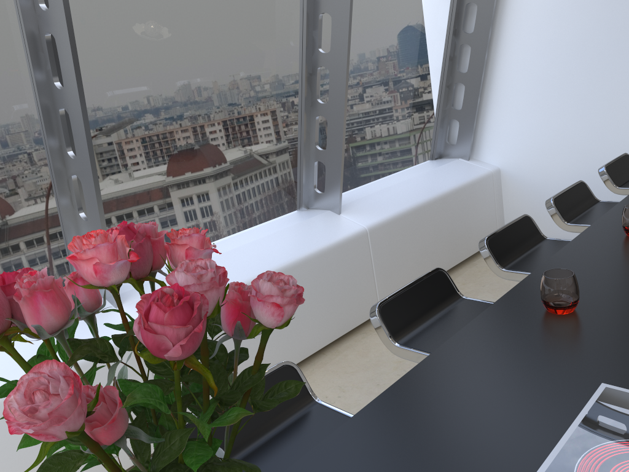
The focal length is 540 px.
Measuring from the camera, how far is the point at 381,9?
3590mm

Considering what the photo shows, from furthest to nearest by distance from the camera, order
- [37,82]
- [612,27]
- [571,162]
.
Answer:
[571,162], [612,27], [37,82]

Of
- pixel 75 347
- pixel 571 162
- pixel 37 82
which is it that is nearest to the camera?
pixel 75 347

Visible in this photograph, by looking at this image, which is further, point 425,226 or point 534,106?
point 534,106

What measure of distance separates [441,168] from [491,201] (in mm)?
488

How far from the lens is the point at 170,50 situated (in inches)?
104

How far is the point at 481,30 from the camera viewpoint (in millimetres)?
4100

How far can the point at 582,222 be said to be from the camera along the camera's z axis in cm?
246

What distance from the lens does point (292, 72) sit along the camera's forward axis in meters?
3.23

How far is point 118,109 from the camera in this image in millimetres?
2555

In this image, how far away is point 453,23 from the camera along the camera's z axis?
4190mm

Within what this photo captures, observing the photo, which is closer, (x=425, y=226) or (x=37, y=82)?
(x=37, y=82)

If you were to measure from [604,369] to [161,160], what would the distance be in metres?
2.27

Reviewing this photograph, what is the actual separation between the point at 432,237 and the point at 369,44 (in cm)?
139

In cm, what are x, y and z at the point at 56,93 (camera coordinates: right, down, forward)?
(-107, -59, 226)

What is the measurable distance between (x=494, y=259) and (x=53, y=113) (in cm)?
193

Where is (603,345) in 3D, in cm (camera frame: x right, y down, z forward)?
(67, 26, 127)

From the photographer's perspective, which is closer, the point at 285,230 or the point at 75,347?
the point at 75,347

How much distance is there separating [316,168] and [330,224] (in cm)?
42

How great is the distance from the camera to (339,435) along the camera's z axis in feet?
3.67

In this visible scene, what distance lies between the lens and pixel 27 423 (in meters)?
0.40

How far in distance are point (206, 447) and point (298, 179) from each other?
3124mm

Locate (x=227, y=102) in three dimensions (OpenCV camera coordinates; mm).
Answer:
(-475, -731, 2980)
